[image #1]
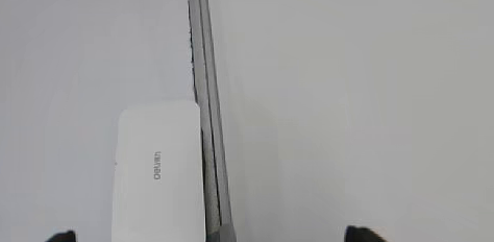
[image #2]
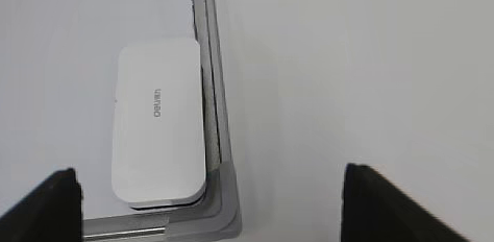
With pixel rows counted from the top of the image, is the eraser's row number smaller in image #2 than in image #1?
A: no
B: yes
B
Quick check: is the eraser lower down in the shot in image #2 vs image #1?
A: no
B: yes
A
